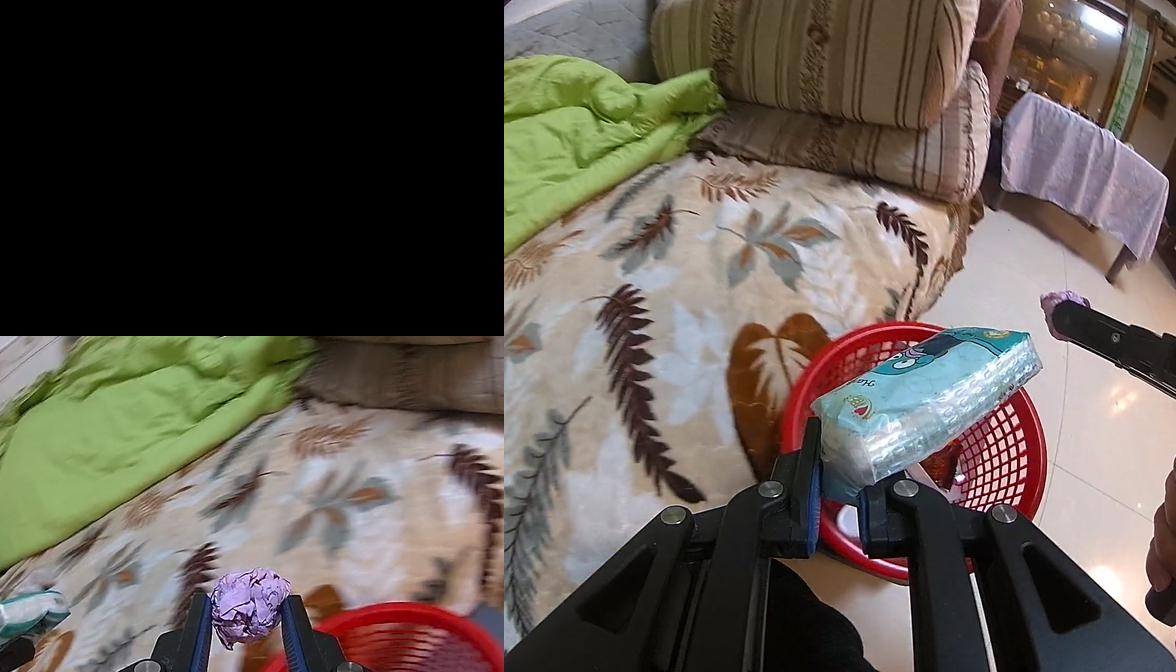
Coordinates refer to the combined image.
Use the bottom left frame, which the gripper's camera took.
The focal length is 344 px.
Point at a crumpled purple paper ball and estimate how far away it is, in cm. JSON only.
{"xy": [248, 608], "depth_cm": 12.5}
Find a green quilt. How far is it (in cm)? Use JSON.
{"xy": [116, 424], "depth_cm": 81.9}
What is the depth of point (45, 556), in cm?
73.0
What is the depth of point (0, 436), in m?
0.80
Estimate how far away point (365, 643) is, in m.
0.27
